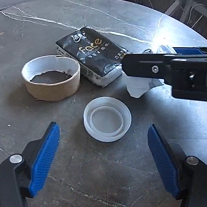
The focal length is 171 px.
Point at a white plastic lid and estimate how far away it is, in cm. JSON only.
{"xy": [107, 119], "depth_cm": 14.6}
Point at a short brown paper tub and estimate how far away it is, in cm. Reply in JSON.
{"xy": [51, 79], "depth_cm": 17.3}
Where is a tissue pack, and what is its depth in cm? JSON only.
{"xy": [93, 56], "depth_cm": 17.7}
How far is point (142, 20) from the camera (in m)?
0.29
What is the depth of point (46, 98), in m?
0.15
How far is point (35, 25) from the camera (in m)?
0.24
